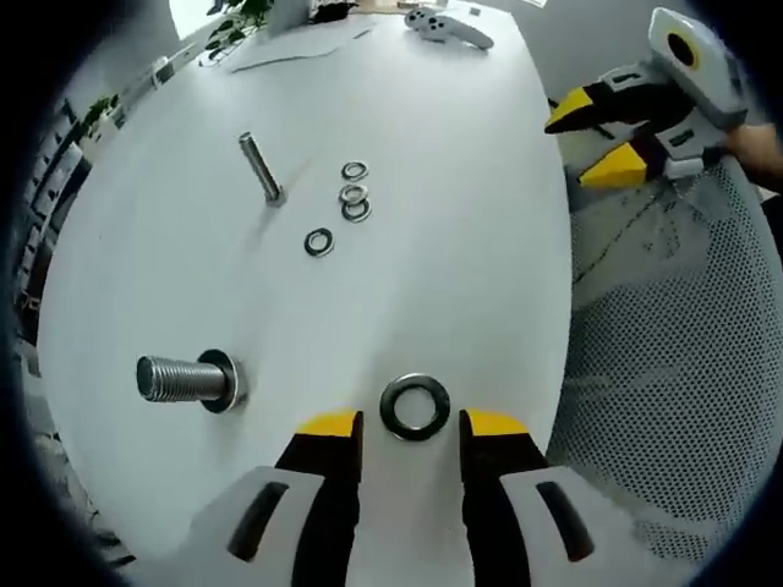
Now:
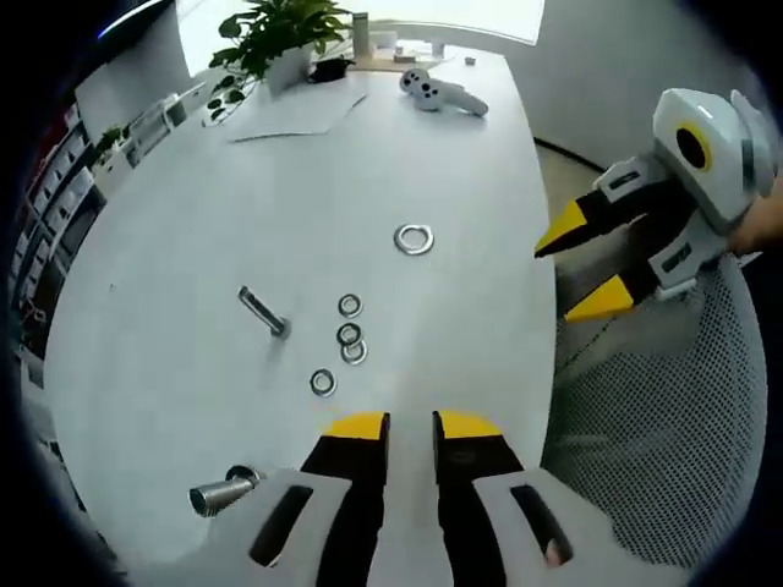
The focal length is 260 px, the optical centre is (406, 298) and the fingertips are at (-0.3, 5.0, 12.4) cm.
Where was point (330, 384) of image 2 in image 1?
[328, 242]
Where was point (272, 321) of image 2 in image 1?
[269, 182]
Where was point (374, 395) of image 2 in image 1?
[376, 269]
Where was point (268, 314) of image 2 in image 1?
[267, 174]
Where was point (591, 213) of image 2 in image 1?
[597, 98]
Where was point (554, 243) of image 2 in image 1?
[563, 121]
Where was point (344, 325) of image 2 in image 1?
[347, 186]
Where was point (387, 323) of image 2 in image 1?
[392, 201]
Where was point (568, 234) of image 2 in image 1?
[576, 111]
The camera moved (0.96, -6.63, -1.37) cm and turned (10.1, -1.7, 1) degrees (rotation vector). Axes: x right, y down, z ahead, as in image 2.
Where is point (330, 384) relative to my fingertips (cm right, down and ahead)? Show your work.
Match in image 1: (328, 242)
Lens distortion: too large to triangulate
Estimated depth ≈ 17.0 cm
Right of the camera ≈ -5.3 cm
Down from the camera ≈ 6.1 cm
From the fingertips = (right, down, depth) - fingertips = (-5.3, 6.1, 17.0) - (-0.3, 5.0, 12.4) = (-5.0, 1.1, 4.6) cm
Between the fingers? no
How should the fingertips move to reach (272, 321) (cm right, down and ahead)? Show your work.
Match in image 1: (269, 182)
Lens distortion: too large to triangulate
Estimated depth ≈ 16.8 cm
Right of the camera ≈ -9.6 cm
Down from the camera ≈ 1.6 cm
From the fingertips = (right, down, depth) - fingertips = (-9.6, 1.6, 16.8) - (-0.3, 5.0, 12.4) = (-9.3, -3.4, 4.4) cm
Between the fingers? no
